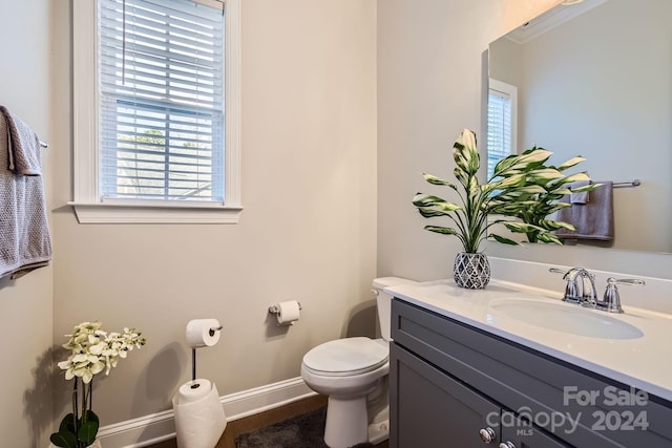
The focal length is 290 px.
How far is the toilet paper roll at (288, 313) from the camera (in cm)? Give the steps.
Endpoints: (276, 312), (300, 312)
True span ≈ 14.5 cm
Apparent span = 300 - 276 = 24 px
Depth = focal length * true span / apparent span = 290 * 14.5 / 24 = 175.2 cm
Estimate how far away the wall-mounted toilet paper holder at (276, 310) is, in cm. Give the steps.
Endpoints: (268, 310), (301, 305)
True span ≈ 20.3 cm
Apparent span = sqrt((301 - 268)^2 + (310 - 305)^2) = 33 px
Depth = focal length * true span / apparent span = 290 * 20.3 / 33 = 178.4 cm
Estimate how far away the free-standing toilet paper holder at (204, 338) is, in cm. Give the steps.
Endpoints: (197, 319), (197, 387)
True span ≈ 34.4 cm
Apparent span = 387 - 319 = 68 px
Depth = focal length * true span / apparent span = 290 * 34.4 / 68 = 146.7 cm
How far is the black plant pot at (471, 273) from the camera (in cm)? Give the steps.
Endpoints: (453, 270), (490, 270)
True span ≈ 15.6 cm
Apparent span = 490 - 453 = 37 px
Depth = focal length * true span / apparent span = 290 * 15.6 / 37 = 122.3 cm
